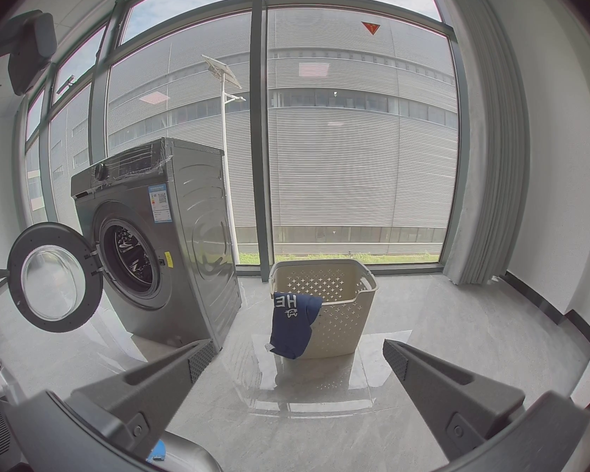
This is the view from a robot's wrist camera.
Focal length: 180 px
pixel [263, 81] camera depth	887 mm
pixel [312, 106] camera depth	1007 mm
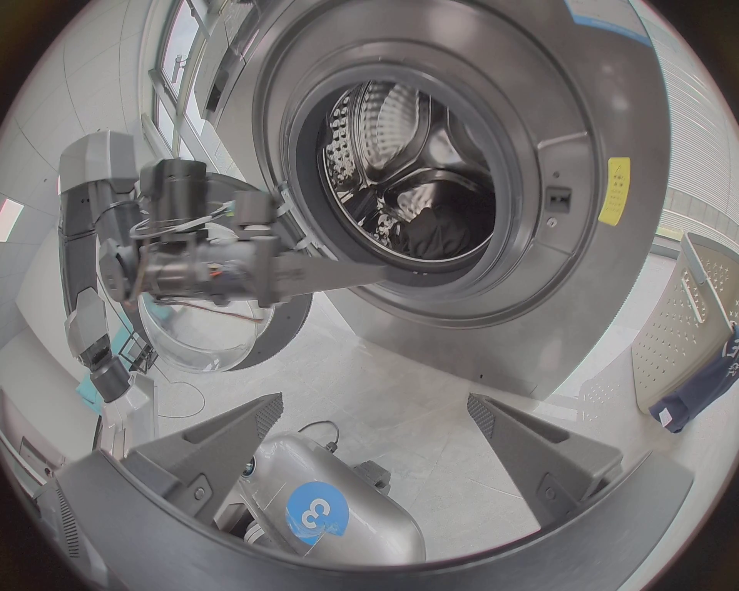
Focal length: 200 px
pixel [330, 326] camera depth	825 mm
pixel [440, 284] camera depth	296 mm
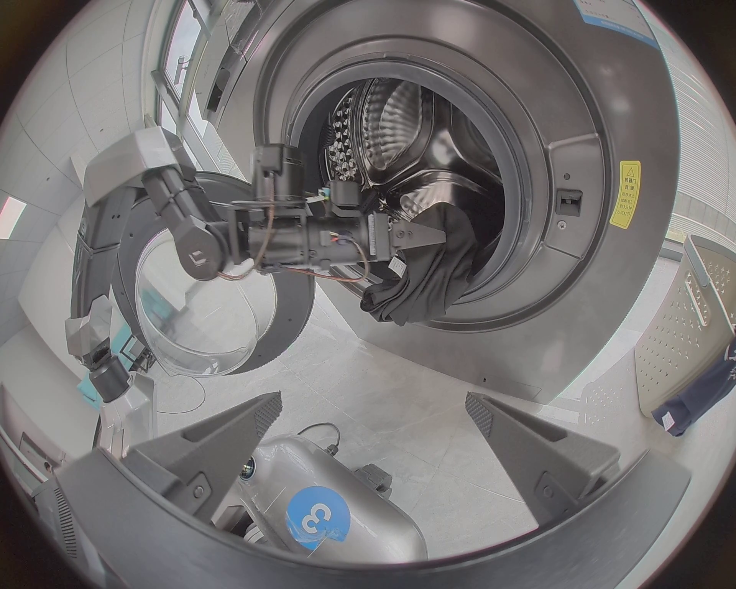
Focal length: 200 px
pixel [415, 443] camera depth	409 mm
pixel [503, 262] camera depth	187 mm
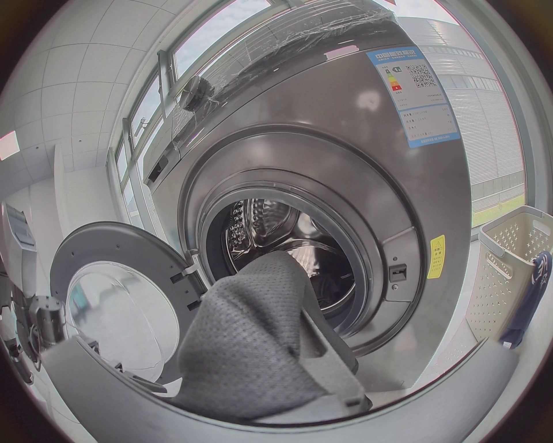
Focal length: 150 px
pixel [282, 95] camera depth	137 mm
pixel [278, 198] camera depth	183 mm
